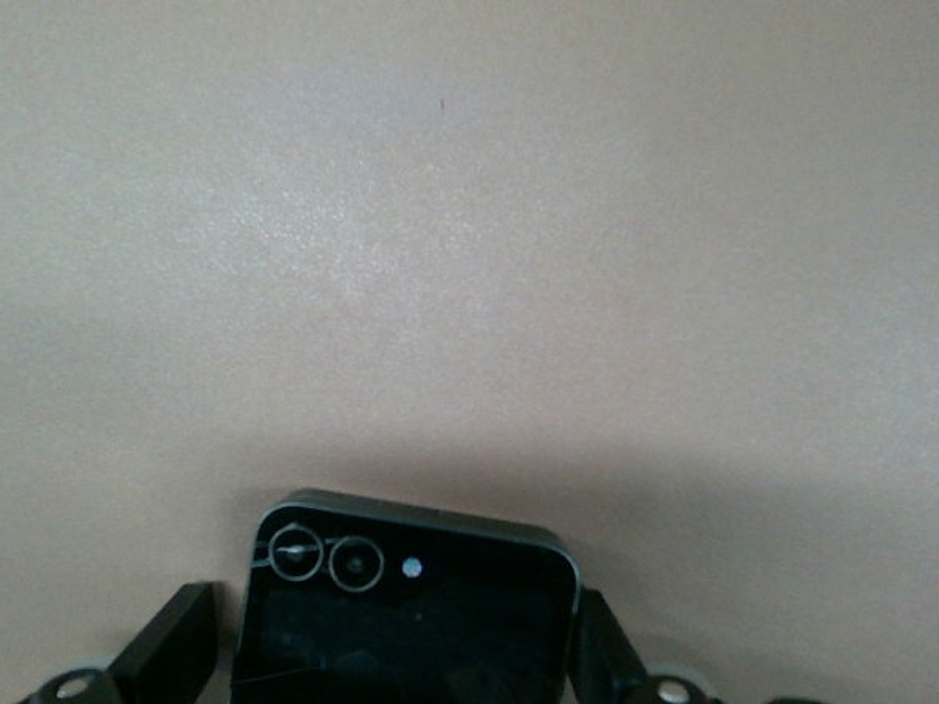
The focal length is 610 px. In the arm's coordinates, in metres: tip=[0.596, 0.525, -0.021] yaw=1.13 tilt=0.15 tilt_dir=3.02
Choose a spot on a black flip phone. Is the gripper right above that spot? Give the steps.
Black flip phone: pixel (403, 640)
Spot straight below the gripper: (397, 603)
Gap right in the image: about 0.005 m
Gap up in the image: about 0.003 m
Image right, in the arm's axes = (cos(yaw), sin(yaw)) = (cos(1.13), sin(1.13)) = (0.427, 0.904)
Image up, in the arm's axes = (-sin(yaw), cos(yaw)) = (-0.904, 0.427)
Move = gap right * image right + gap up * image up = 0.005 * (0.427, 0.904) + 0.003 * (-0.904, 0.427) = (-0.001, 0.006) m
New position = tip + move = (0.596, 0.525) + (-0.001, 0.006) = (0.595, 0.531) m
Length of the move = sqrt((-0.001)^2 + 0.006^2) = 0.006 m
Lined up (within 0.02 m)? 0.006 < 0.02, so yes
